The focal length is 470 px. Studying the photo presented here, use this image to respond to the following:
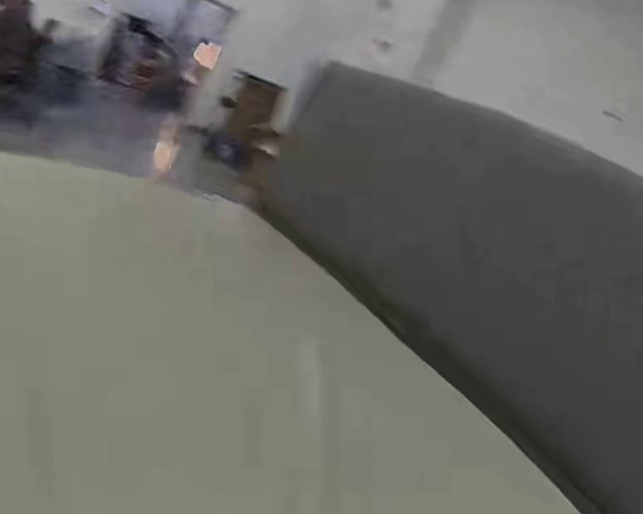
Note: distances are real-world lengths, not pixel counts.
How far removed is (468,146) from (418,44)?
290.32 inches

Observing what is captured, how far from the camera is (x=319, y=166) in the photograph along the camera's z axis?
4.023 ft

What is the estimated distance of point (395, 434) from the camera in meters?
0.577

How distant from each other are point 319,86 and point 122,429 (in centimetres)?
114.5

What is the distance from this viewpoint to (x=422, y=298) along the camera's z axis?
0.925 meters

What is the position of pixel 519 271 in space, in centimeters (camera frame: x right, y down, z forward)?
(34.8, 1.4, 79.1)

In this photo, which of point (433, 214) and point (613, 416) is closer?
point (613, 416)

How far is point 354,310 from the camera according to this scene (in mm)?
958

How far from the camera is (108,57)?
6.075 meters

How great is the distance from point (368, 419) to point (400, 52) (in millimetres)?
8026

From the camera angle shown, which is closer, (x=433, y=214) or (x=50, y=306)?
(x=50, y=306)

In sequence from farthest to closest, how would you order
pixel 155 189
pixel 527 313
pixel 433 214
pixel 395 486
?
pixel 155 189 > pixel 433 214 > pixel 527 313 > pixel 395 486

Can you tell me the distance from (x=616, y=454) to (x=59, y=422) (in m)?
0.753

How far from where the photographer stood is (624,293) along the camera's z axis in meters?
0.655

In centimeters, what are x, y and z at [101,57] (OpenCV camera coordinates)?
(-300.4, -297.9, 596.1)

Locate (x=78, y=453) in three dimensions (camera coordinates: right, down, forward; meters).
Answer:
(-0.196, 0.150, 0.319)

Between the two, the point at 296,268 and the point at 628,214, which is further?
the point at 296,268

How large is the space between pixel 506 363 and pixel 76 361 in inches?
26.52

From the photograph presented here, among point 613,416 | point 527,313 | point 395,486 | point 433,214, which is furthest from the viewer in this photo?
point 433,214

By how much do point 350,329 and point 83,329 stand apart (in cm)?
49.3

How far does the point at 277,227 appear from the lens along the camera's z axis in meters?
1.302

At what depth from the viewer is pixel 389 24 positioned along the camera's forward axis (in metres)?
7.851

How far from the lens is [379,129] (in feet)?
3.617
